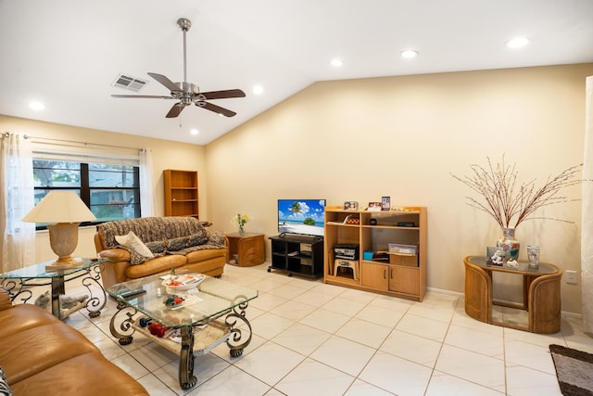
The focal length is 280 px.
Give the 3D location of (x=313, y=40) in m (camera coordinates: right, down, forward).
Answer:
(0.18, -1.62, 2.87)

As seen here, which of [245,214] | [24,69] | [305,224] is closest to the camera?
[24,69]

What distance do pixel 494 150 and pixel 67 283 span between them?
591cm

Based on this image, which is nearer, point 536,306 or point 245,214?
point 536,306

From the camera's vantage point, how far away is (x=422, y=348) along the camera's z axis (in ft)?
7.70

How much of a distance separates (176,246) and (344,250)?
2413 millimetres

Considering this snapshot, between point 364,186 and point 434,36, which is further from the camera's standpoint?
point 364,186

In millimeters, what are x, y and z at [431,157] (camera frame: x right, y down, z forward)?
(1704, -515, 3533)

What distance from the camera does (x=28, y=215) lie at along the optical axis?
254 cm

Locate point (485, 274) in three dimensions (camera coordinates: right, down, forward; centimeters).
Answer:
(187, 76, 276)

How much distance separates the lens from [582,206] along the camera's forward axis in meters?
2.56

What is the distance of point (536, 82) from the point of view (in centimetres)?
296

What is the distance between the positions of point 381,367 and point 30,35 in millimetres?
4250

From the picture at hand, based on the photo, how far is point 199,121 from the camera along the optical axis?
504 cm

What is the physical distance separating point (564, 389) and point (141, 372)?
114 inches

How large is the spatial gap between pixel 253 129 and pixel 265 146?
0.46 m

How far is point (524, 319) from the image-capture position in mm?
2805

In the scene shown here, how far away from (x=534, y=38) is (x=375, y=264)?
2.71 metres

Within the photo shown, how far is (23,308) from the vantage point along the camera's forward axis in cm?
206

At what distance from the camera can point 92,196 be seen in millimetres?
4879

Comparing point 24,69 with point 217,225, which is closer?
point 24,69

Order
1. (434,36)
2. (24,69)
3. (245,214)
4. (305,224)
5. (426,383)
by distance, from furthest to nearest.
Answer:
(245,214)
(305,224)
(24,69)
(434,36)
(426,383)

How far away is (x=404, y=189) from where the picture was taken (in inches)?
146
